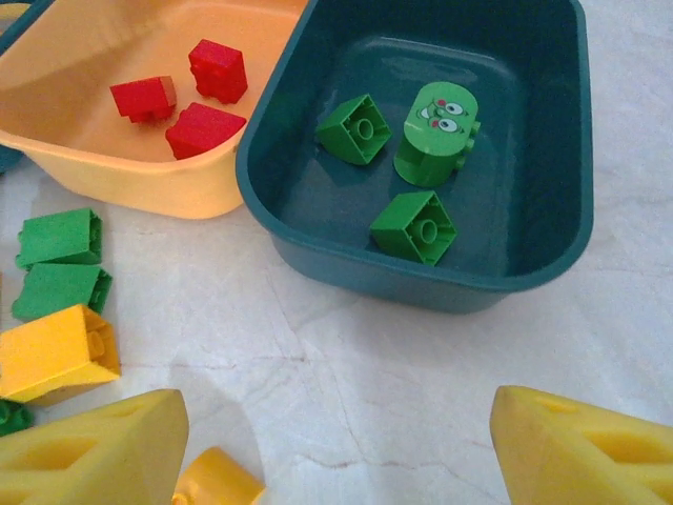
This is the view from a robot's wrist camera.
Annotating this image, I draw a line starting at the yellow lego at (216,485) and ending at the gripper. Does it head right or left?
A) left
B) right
B
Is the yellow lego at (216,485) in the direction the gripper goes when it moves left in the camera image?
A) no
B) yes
B
